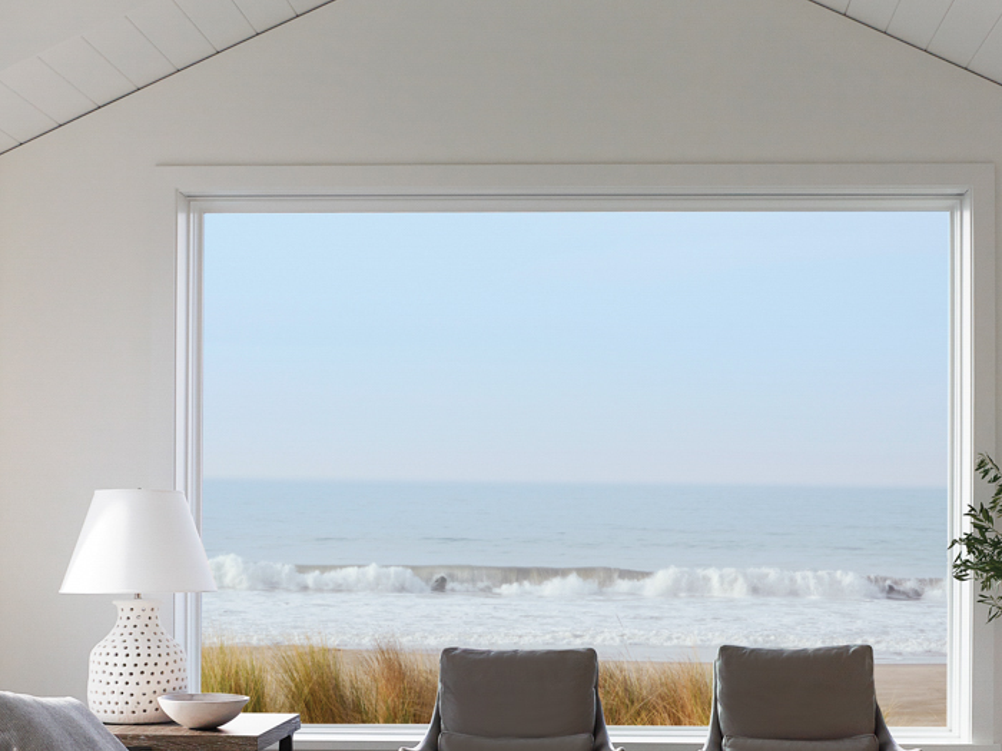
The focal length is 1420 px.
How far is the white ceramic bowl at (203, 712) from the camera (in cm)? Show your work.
Edge pixels: (157, 698), (247, 703)
Actual size: about 29.0 cm
Apparent size = sqrt((247 - 157)^2 + (703 - 698)^2) = 90 px
Depth = focal length * actual size / apparent size = 1420 * 29.0 / 90 = 457.6 cm
